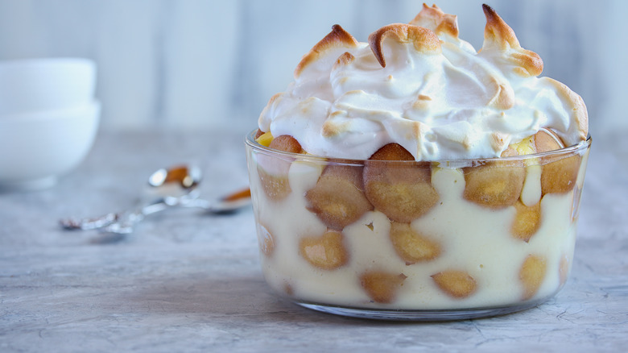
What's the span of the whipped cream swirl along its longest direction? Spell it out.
one hundred fifty-five millimetres
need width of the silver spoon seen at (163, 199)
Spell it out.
thirty millimetres
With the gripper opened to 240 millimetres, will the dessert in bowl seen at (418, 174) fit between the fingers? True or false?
true
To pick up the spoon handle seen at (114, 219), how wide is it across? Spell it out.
fourteen millimetres
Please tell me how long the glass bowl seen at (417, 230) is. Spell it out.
one hundred fifty-nine millimetres
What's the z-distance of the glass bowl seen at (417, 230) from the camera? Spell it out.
five hundred forty-eight millimetres
